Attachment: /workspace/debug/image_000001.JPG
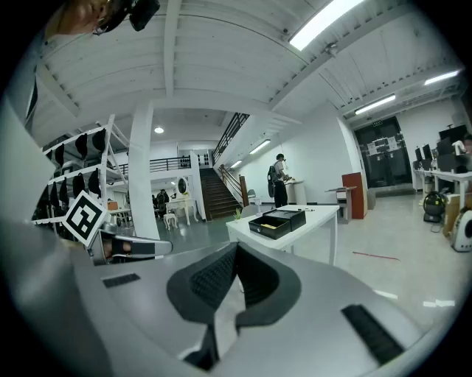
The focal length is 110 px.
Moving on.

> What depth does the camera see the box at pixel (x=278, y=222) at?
It's roughly 0.63 m from the lens.
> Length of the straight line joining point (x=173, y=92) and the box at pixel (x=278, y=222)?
Around 2.42 m, point to point.
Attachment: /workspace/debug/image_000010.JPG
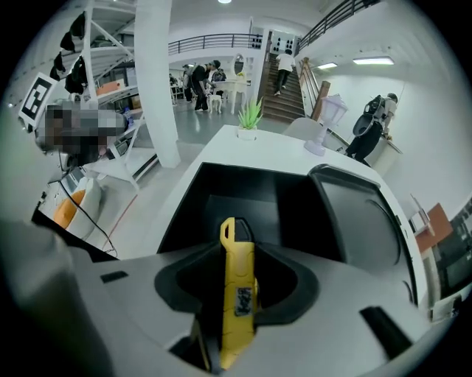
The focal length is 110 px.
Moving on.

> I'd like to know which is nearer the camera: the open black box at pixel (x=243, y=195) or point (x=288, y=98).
The open black box at pixel (x=243, y=195) is the nearer one.
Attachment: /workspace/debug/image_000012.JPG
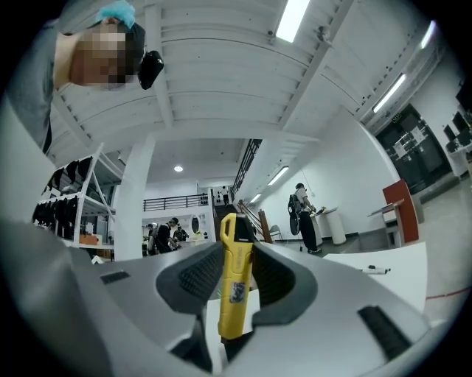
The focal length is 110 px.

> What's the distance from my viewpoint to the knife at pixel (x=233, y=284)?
Roughly 0.10 m from the viewpoint.
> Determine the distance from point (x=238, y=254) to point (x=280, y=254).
Roughly 0.05 m.
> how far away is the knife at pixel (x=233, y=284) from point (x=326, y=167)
Looks like 3.21 m.
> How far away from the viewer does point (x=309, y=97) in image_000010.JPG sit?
About 2.34 m.
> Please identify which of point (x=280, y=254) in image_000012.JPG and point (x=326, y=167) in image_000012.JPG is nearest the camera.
Should be point (x=280, y=254) in image_000012.JPG.
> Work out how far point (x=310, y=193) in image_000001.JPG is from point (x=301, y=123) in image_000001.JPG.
Best guess: 2.12 m.
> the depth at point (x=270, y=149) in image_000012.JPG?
About 2.69 m.
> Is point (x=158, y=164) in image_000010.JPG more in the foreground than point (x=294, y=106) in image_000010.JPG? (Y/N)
Y
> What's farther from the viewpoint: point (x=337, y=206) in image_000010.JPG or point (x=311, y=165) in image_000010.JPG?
It's point (x=311, y=165) in image_000010.JPG.
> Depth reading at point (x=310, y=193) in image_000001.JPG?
I'd say 2.96 m.
